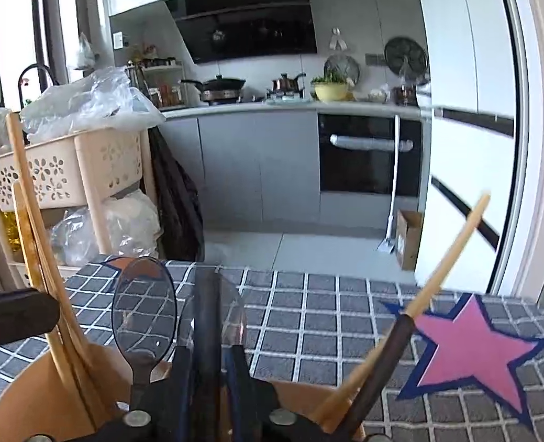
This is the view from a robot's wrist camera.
Query: How much more distant than the dark handle seen at (382,374) is the spoon seen at (207,316) in centimetres? Reply in plain English.
Result: It's 2.5 cm farther away.
Query: From the camera's point of view, how much farther is the surface at (436,310) than the surface at (224,344) in centimetres? Reply in plain English.
Result: By about 24.6 cm.
Query: whats closer to the camera the pink star seen at (477,353) or the surface at (91,117)
Reply in plain English.
Result: The nearer one is the pink star seen at (477,353).
Query: in the picture how much farther away the surface at (289,63) is than the surface at (210,5)
[centimetres] Reply in plain English.
Result: That's about 31.2 cm.
Query: Say which is more distant from the camera: the surface at (32,383) or the surface at (388,296). Reply in plain English.
Result: The more distant is the surface at (388,296).
Query: What's the as-the-crow-flies distance from the surface at (224,344) to the surface at (436,310) in centimetres? Reply in plain English.
Result: I get 34.3 cm.
